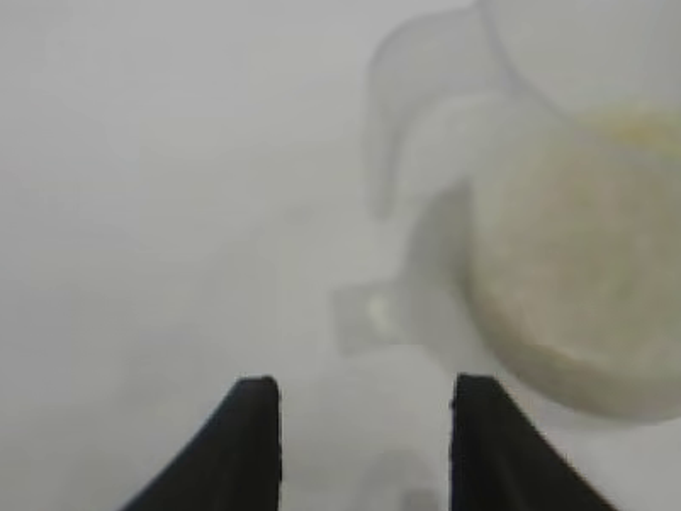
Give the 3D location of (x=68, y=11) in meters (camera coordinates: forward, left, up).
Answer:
(0.271, 0.083, 0.075)

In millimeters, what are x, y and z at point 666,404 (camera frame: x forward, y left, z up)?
(176, -66, -30)

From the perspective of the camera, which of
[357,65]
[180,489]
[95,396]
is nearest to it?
[180,489]

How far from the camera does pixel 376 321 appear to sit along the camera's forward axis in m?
0.194

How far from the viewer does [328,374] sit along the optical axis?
186 millimetres

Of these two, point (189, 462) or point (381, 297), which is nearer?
point (189, 462)

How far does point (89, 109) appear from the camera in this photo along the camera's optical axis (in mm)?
245

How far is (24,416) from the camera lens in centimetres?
18.5

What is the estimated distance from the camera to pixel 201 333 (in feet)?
0.639

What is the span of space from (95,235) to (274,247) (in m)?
0.044

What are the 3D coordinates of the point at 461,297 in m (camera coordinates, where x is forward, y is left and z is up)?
(0.197, -0.027, -0.010)

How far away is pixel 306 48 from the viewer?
10.18 inches

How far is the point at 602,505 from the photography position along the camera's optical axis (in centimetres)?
8.9

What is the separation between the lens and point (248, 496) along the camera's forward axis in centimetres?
9.6

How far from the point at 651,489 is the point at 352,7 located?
0.551 feet

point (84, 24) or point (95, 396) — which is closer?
point (95, 396)

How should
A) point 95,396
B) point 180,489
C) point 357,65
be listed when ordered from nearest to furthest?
point 180,489 < point 95,396 < point 357,65

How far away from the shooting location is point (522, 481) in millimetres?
92

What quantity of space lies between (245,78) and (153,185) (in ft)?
0.151

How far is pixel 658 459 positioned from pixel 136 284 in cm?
11.9

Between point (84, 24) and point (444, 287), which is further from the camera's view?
point (84, 24)

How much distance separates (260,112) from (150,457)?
10.4 centimetres
